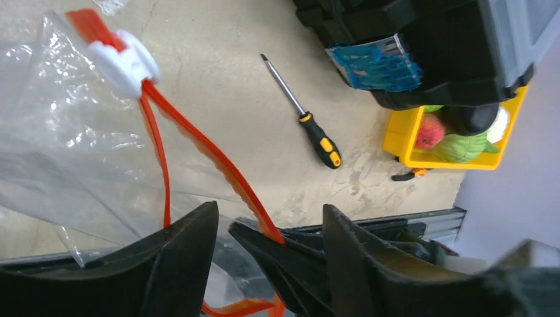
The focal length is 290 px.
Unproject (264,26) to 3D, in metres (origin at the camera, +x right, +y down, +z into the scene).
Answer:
(-0.022, -0.157, 0.333)

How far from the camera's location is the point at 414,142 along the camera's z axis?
45.7 cm

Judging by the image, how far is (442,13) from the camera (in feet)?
0.72

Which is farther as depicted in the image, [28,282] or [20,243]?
[20,243]

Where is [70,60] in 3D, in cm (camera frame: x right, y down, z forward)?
(-18.9, -8.8, 24.9)

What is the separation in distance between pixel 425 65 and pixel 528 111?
59.3cm

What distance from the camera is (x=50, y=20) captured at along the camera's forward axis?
0.772ft

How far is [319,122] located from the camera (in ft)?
1.38

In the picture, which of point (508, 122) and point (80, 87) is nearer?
point (80, 87)

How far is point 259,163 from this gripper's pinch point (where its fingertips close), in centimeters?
24.0

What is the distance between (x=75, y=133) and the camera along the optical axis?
0.27 metres

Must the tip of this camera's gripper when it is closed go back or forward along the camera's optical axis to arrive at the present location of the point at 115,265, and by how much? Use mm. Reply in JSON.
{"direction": "back", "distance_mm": 80}

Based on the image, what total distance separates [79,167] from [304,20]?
29.4 cm

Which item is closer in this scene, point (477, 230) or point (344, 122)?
point (344, 122)

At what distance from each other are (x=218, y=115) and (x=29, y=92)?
0.17 m

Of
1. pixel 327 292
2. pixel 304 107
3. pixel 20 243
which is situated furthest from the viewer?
pixel 304 107

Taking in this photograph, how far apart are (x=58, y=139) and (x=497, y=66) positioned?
397mm

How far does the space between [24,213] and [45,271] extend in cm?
6.3

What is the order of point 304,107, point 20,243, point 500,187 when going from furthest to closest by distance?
point 500,187 → point 304,107 → point 20,243

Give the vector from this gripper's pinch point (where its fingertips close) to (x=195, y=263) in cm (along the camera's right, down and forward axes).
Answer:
(-2.6, 1.5, -4.1)

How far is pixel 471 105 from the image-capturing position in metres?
0.28

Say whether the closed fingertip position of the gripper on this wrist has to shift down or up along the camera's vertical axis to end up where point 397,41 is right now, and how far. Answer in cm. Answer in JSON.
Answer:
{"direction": "up", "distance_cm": 12.8}

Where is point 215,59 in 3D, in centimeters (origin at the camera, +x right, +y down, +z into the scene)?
(-7.5, -11.1, 31.5)

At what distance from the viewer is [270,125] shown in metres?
0.38

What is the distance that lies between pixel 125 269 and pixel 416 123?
18.13 inches

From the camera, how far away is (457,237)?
0.79 meters

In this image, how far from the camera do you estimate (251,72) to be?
1.123ft
